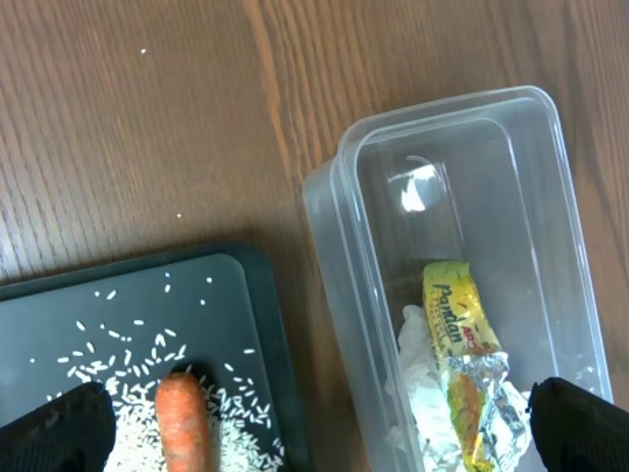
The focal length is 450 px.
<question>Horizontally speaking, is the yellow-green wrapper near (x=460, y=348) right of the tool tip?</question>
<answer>yep</answer>
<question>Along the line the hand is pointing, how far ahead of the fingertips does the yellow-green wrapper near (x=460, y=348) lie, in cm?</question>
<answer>17.2</answer>
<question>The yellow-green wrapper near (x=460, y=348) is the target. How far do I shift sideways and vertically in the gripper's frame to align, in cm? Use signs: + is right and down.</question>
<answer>[9.7, 12.3]</answer>
